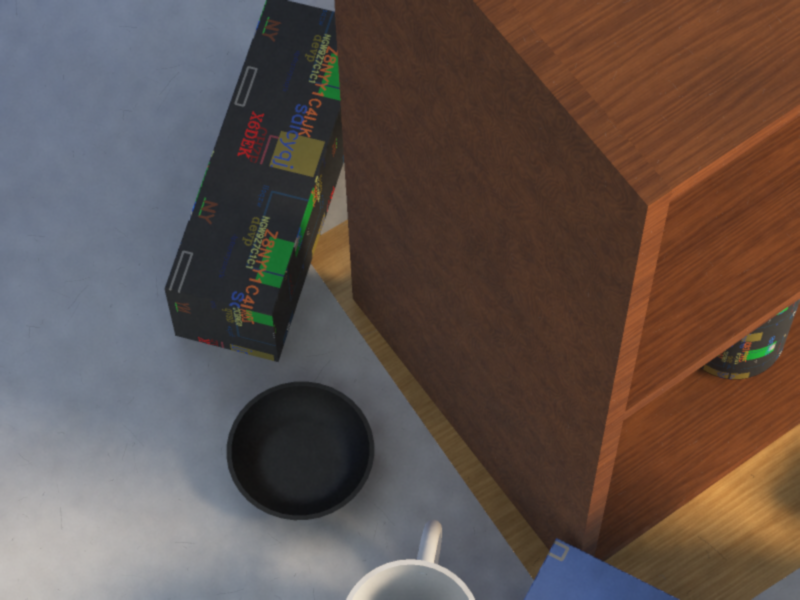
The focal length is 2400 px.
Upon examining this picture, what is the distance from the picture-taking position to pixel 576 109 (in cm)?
99.7

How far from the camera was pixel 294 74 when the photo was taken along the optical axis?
1.503 m

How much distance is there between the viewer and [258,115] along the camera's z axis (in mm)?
1491

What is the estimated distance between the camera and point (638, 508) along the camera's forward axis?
144.6cm

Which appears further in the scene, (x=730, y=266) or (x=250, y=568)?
(x=250, y=568)

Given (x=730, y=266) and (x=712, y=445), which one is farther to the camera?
(x=712, y=445)

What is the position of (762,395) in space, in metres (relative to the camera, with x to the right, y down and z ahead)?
(0.223, 0.059, 1.476)

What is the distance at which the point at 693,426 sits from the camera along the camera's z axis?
57.78 inches

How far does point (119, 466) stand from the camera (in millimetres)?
1473

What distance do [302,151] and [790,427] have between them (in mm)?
345

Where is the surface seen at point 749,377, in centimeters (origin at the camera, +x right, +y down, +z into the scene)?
(21.5, 4.8, 147.6)

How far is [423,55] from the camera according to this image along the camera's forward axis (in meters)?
1.118

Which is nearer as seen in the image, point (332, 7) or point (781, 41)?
point (781, 41)

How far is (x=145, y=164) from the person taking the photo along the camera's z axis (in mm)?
1559

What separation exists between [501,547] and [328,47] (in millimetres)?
332

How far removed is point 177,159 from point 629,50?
1.977 feet

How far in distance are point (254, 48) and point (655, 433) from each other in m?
0.348
